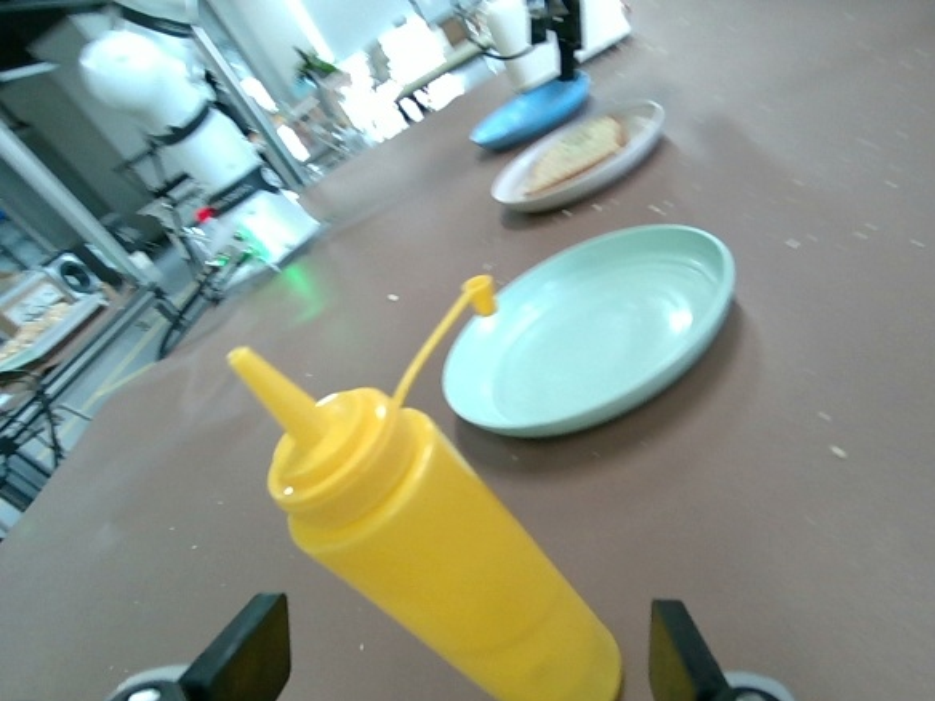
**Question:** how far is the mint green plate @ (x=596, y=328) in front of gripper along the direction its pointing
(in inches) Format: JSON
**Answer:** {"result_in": 10.5}

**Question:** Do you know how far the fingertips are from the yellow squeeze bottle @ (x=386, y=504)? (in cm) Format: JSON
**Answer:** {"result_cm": 4.0}

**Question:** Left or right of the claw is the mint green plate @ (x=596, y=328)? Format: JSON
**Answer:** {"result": "right"}

